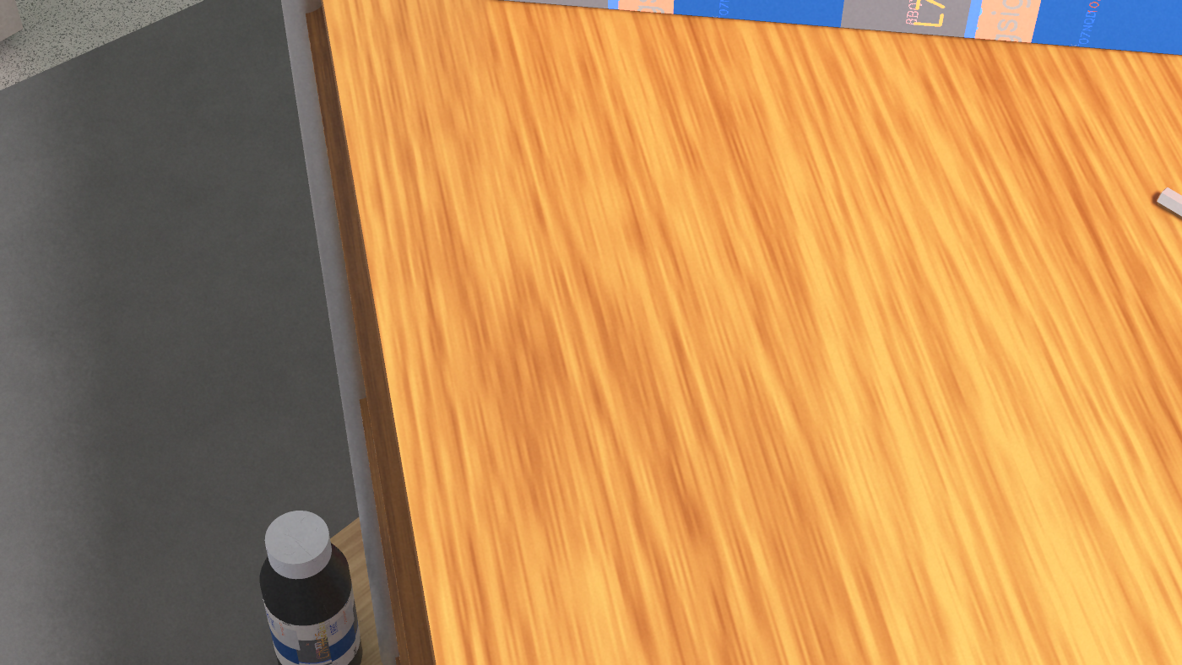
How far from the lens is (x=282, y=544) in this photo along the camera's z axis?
91.6 cm

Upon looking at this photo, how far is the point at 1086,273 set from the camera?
11.97 inches

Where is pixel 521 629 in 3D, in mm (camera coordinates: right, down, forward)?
(-9, 40, 263)

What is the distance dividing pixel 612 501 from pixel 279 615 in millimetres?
689

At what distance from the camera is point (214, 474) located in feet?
3.53

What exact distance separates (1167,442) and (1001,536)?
0.101 feet

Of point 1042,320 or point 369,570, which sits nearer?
point 1042,320

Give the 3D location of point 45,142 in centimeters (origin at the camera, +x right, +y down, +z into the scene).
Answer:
(-34.5, -12.0, 124.0)

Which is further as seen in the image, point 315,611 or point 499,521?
point 315,611

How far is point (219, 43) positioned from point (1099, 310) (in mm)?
1068

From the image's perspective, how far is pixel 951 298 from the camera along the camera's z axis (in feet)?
0.99

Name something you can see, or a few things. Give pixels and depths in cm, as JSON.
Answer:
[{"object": "bottle", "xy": [308, 594], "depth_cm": 92.6}]

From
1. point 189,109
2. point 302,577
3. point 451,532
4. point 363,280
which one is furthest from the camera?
point 189,109

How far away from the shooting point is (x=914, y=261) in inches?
12.02

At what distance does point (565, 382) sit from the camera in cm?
29.0

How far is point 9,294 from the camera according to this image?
45.62 inches

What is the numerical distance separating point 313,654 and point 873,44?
2.238ft

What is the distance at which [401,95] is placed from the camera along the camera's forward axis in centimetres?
32.8
